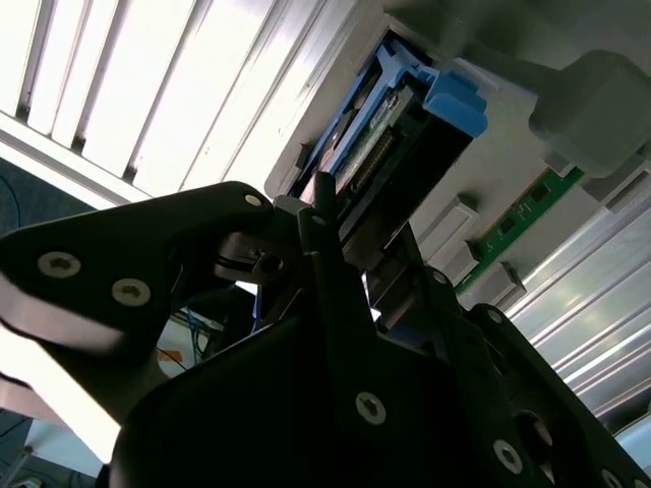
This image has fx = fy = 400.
the slats at (x=154, y=92) depth value (millimetres):
264
the spot at (x=17, y=131) camera depth (millimetres):
285
how much farther the spot at (x=227, y=318) is than the spot at (x=33, y=237) (millimetres):
1111
distance from camera to the spot at (x=592, y=391) (millimetres):
379
relative depth the spot at (x=129, y=161) wrt the spot at (x=270, y=349) (millimetres):
215
sensor-to-spot at (x=582, y=125) distance (millimetres):
117
